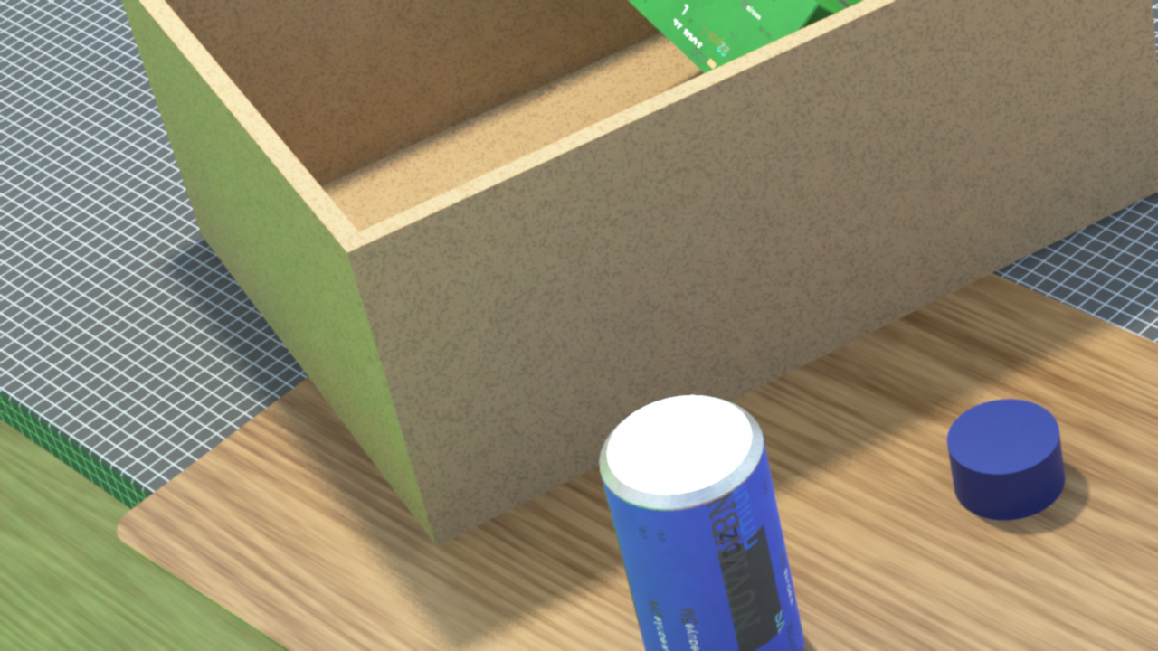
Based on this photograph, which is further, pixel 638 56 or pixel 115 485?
pixel 638 56

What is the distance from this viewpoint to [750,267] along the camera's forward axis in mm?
1355

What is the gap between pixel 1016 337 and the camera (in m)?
1.388

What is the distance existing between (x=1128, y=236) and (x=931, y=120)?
135mm

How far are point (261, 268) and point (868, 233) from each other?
0.972ft

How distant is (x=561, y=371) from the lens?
1.335 metres

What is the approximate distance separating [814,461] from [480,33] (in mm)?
355

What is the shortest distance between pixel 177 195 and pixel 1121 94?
51.5 cm

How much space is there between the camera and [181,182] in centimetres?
162.3

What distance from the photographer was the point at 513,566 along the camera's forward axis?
133.3 centimetres

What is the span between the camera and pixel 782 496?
133.4cm

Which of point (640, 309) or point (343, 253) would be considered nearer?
point (343, 253)

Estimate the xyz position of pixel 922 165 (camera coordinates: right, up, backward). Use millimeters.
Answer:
(157, 73, -1372)

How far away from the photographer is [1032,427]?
1.298 m

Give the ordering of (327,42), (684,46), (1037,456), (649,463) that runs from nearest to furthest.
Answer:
(649,463) → (1037,456) → (684,46) → (327,42)

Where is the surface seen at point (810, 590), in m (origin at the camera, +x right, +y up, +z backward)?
(0.099, -0.114, -1.285)

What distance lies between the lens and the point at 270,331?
1.504m

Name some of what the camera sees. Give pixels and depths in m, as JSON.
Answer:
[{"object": "can", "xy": [700, 529], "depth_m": 1.173}]
